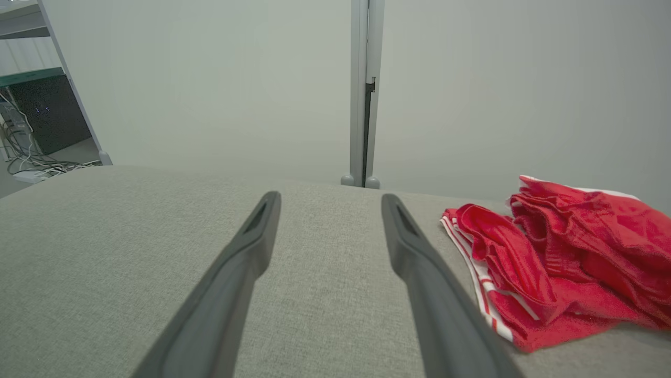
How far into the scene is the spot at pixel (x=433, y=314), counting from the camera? The camera is 61mm from the spot at pixel (x=433, y=314).
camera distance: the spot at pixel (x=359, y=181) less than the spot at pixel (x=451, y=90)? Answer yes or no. No
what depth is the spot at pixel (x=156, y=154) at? Roughly 889mm from the viewpoint.
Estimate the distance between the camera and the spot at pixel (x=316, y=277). Its depth is about 250mm.
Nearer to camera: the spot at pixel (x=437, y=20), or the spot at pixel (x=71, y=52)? I'd say the spot at pixel (x=437, y=20).
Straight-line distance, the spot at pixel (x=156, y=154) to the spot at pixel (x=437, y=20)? About 941mm apart.
